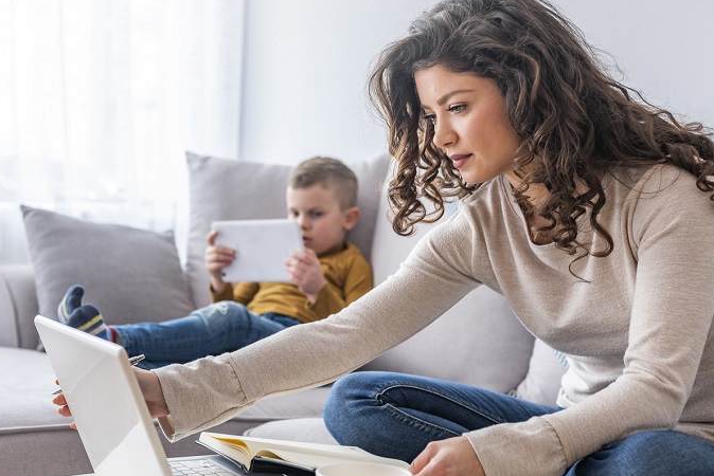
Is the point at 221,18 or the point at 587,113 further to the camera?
the point at 221,18

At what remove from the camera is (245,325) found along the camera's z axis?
2.07 meters

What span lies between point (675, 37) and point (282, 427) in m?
1.11

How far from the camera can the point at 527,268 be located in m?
1.35

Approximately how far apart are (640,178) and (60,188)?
5.83 feet

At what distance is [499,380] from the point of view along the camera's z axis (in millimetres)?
1937

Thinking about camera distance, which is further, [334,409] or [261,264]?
[261,264]

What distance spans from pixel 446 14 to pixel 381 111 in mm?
189

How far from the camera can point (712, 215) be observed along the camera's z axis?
3.93ft

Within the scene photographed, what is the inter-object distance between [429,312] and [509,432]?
1.27 feet

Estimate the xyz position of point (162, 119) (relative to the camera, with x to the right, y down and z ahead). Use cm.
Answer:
(-55, -34, 289)

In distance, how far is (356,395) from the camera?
1.29 meters

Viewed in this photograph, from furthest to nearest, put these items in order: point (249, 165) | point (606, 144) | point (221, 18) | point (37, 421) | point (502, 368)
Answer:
point (221, 18) > point (249, 165) > point (502, 368) > point (37, 421) > point (606, 144)

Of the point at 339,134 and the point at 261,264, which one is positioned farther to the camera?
the point at 339,134

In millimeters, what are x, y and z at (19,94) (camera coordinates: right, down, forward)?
(-856, -365, 2574)

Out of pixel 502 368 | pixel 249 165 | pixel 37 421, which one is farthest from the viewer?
pixel 249 165

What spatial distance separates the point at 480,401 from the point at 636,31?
1.09m

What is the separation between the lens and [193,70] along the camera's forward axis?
2968 millimetres

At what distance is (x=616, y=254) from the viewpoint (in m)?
1.27

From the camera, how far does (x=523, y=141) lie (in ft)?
4.24

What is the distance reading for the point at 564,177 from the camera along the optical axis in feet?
4.12

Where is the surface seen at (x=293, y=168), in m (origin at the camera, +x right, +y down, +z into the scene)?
(-0.15, -0.17, 2.52)

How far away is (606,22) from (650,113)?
3.05 ft
